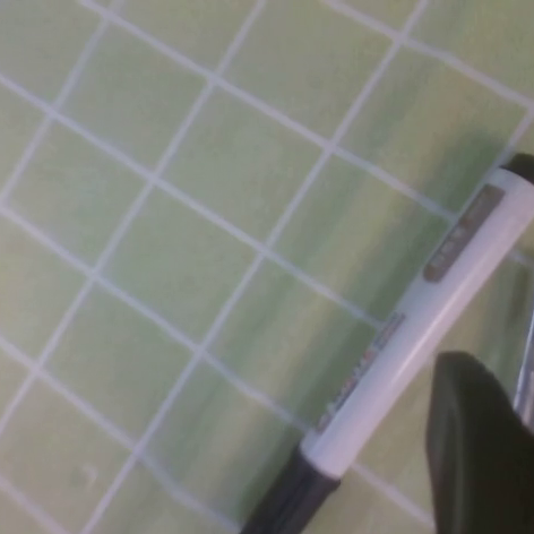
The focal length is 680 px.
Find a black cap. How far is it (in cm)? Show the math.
Position in the image: (289, 494)
Endpoints: (267, 494), (308, 522)
Span in the image = √((308 − 267)² + (522 − 494)²) = 50 px
True span ≈ 1.5 cm
Depth = focal length × true span ÷ span in the image = 680 × 1.5 ÷ 50 = 20.4 cm
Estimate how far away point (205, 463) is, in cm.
22.9
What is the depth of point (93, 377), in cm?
24.3
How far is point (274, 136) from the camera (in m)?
0.23
